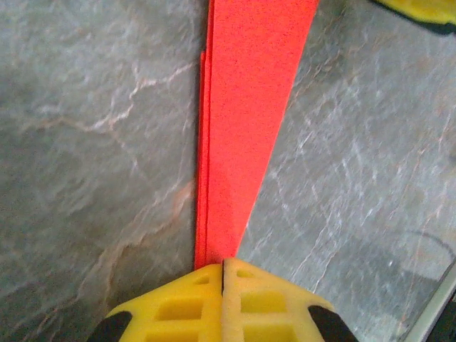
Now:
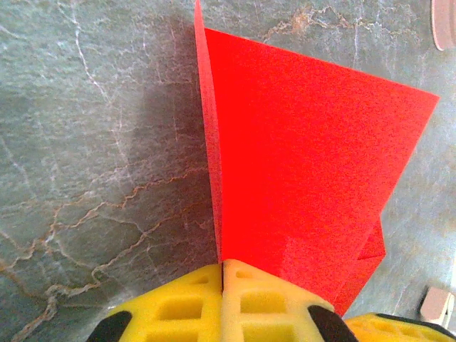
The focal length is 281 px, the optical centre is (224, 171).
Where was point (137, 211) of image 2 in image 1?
moved
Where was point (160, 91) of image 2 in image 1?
moved
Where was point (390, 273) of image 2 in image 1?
[431, 81]
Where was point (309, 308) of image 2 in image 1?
on the gripper
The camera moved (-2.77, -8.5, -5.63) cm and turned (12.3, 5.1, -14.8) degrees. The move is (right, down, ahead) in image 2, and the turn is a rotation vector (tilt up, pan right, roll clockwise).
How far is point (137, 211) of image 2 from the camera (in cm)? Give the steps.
Match in image 1: it moved, so can't triangulate
Depth by eye ≈ 9.3 cm
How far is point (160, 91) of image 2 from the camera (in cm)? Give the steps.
Match in image 1: it moved, so can't triangulate
Depth by eye ≈ 9.4 cm
